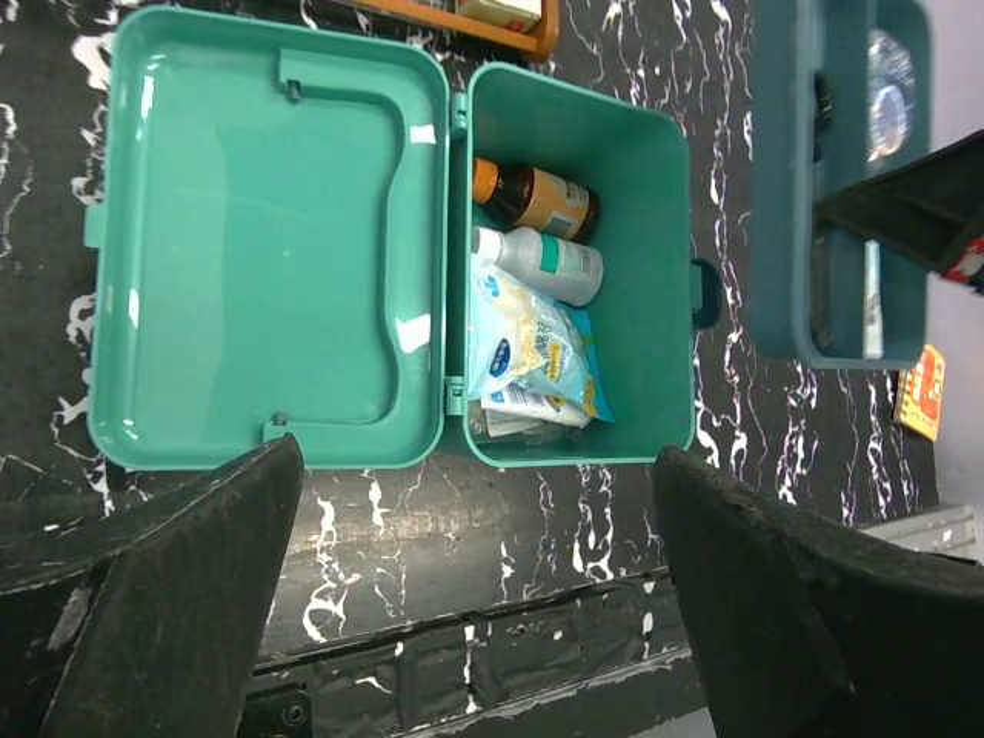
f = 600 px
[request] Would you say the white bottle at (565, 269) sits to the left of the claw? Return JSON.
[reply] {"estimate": false}
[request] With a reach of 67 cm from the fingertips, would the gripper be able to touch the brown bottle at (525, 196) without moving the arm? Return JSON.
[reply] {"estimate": true}
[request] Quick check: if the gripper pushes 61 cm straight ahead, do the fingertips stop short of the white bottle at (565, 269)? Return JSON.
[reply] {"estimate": false}
